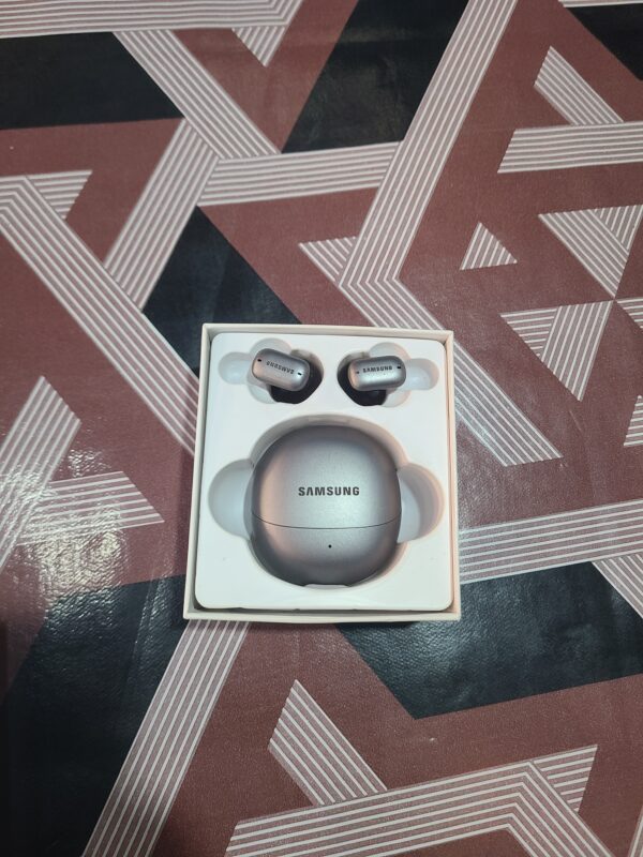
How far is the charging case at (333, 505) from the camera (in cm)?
23.6
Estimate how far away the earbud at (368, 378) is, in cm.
25.1
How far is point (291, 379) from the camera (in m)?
0.24
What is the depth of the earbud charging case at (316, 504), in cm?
23.6
